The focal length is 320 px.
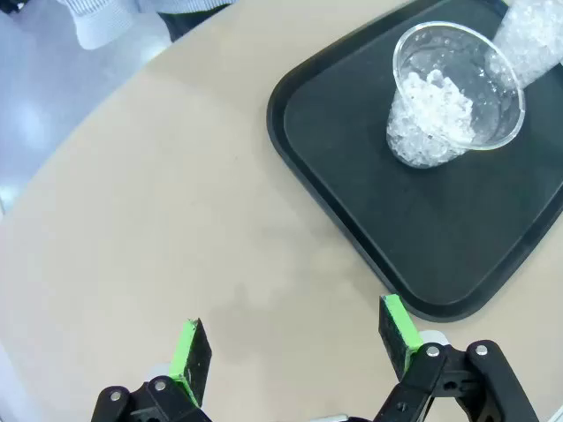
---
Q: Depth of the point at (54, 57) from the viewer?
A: approximately 130.2 cm
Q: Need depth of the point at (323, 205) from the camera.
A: approximately 26.7 cm
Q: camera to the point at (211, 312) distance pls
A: approximately 27.4 cm
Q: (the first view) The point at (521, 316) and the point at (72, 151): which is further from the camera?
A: the point at (72, 151)
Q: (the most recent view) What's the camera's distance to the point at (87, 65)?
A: approximately 126.2 cm
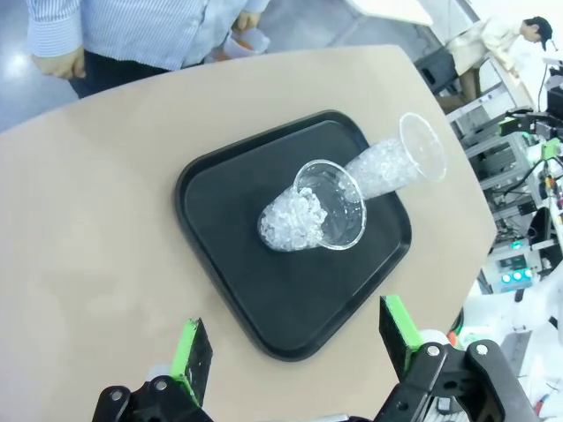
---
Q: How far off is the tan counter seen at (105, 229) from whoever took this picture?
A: approximately 30.1 cm
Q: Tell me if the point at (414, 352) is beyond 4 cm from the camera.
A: yes
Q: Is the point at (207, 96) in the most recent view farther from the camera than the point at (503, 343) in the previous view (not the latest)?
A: yes
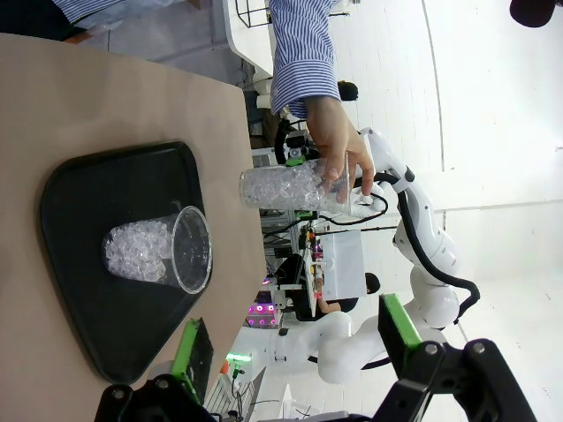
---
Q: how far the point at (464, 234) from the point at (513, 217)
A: approximately 76.1 cm
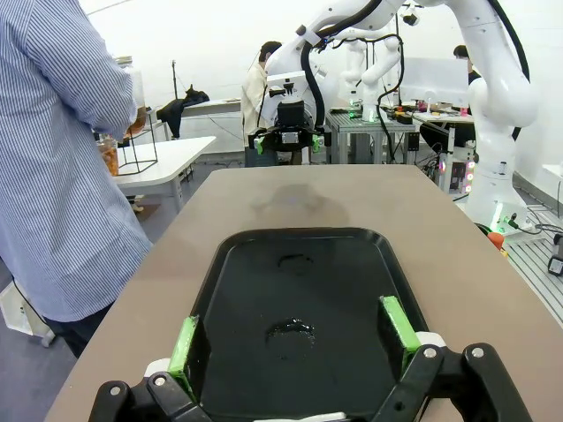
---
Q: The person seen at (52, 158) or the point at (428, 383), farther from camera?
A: the person seen at (52, 158)
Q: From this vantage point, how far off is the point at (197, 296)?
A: approximately 37.9 cm
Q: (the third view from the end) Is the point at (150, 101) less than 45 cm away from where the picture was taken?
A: yes
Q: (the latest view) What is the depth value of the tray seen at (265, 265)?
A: approximately 45.4 cm
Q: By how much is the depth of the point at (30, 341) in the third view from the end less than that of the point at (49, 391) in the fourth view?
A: 79.3 cm
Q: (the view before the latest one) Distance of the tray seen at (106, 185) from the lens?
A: approximately 33.6 cm
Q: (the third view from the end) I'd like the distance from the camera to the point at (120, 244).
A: approximately 30.5 cm
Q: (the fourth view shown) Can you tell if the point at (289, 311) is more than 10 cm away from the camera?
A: yes
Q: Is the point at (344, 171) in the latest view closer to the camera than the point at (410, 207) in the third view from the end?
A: no
